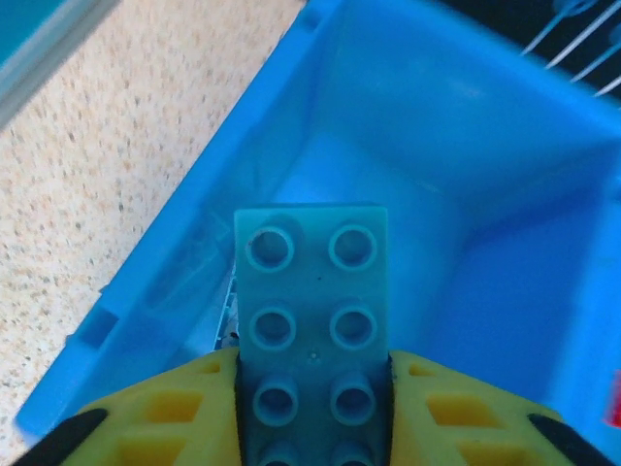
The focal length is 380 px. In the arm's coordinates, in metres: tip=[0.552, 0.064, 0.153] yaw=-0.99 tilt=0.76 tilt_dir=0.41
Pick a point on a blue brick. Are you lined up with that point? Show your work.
Blue brick: pixel (310, 282)
Spot straight below the gripper: (315, 371)
Gap right in the image ≈ -0.005 m
Gap up in the image ≈ 0.019 m
Image right, in the arm's axes = (cos(yaw), sin(yaw)) = (cos(-0.99), sin(-0.99)) = (0.549, -0.836)
Image up, in the arm's axes = (-sin(yaw), cos(yaw)) = (0.836, 0.549)
Move = gap right * image right + gap up * image up = -0.005 * (0.549, -0.836) + 0.019 * (0.836, 0.549) = (0.013, 0.015) m
New position = tip + move = (0.552, 0.064) + (0.013, 0.015) = (0.565, 0.079) m
Length of the move = sqrt(0.013^2 + 0.015^2) = 0.01985 m
Lined up (within 0.02 m)? 0.01985 < 0.02, so yes
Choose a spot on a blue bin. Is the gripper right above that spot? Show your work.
Blue bin: pixel (505, 146)
Spot straight below the gripper: (315, 371)
Gap right in the image ≈ 0.104 m
Gap up in the image ≈ 0.100 m
Image right, in the arm's axes = (cos(yaw), sin(yaw)) = (cos(-0.99), sin(-0.99)) = (0.549, -0.836)
Image up, in the arm's axes = (-sin(yaw), cos(yaw)) = (0.836, 0.549)
Move = gap right * image right + gap up * image up = 0.104 * (0.549, -0.836) + 0.100 * (0.836, 0.549) = (0.141, -0.032) m
New position = tip + move = (0.552, 0.064) + (0.141, -0.032) = (0.693, 0.032) m
Length of the move = sqrt(0.141^2 + (-0.032)^2) = 0.145 m
Lined up (within 0.02 m)? 0.145 >= 0.02, so no
